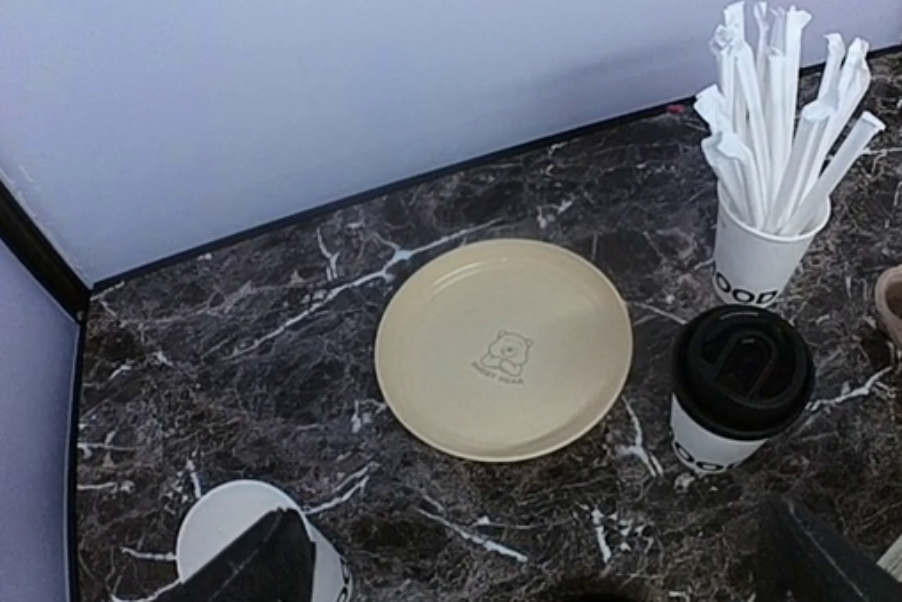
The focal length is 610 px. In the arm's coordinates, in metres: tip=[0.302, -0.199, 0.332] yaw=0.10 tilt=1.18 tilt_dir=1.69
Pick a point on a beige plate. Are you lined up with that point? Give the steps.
Beige plate: pixel (503, 348)
Where the gripper would land, going straight down: below the picture
Gap right in the picture ≈ -0.035 m
Gap up in the picture ≈ 0.234 m
Picture right, in the arm's axes = (cos(yaw), sin(yaw)) = (cos(0.10), sin(0.10)) = (0.995, 0.100)
Picture up, in the arm's axes = (-sin(yaw), cos(yaw)) = (-0.100, 0.995)
Move = gap right × picture right + gap up × picture up = -0.035 × (0.995, 0.100) + 0.234 × (-0.100, 0.995) = (-0.058, 0.229) m
Target = tip + move = (0.302, -0.199) + (-0.058, 0.229) = (0.244, 0.030) m
Length of the move = √((-0.058)² + 0.229²) = 0.236 m
Lined up (within 0.02 m)? 0.236 ≥ 0.02, so no
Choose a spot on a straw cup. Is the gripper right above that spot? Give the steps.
Straw cup: pixel (759, 260)
Where the gripper would land, going straight down: below the picture
Gap right in the picture ≈ 0.161 m
Gap up in the picture ≈ 0.251 m
Picture right, in the arm's axes = (cos(yaw), sin(yaw)) = (cos(0.10), sin(0.10)) = (0.995, 0.100)
Picture up, in the arm's axes = (-sin(yaw), cos(yaw)) = (-0.100, 0.995)
Move = gap right × picture right + gap up × picture up = 0.161 × (0.995, 0.100) + 0.251 × (-0.100, 0.995) = (0.135, 0.266) m
Target = tip + move = (0.302, -0.199) + (0.135, 0.266) = (0.437, 0.067) m
Length of the move = √(0.135² + 0.266²) = 0.298 m
Lined up (within 0.02 m)? 0.298 ≥ 0.02, so no
